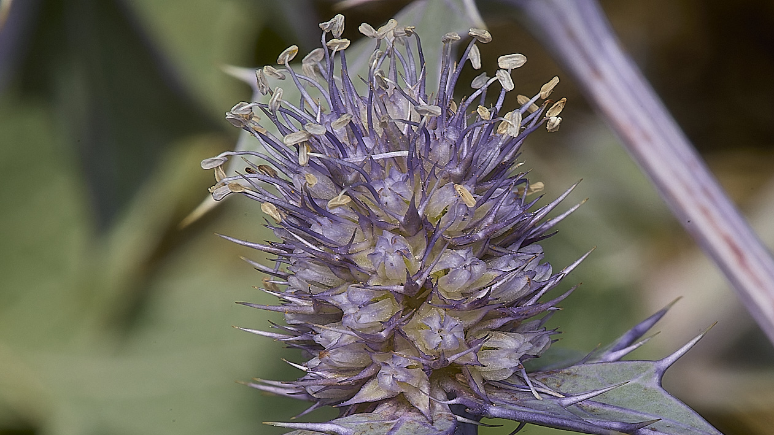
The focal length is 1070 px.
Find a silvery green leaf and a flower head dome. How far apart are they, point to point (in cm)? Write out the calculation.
Silvery green leaf: at (609, 402), depth ~ 6.6 cm
Flower head dome: at (415, 264), depth ~ 6.6 cm
Gap across the image ~ 1.5 cm
Depth gap = 6.6 - 6.6 = 0.0 cm
Total distance = sqrt(gap across the image**2 + depth gap**2) = sqrt(1.5**2 + 0.0**2) = 1.5 cm
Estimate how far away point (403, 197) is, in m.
0.066
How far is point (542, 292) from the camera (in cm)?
6.7
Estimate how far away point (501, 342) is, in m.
0.065
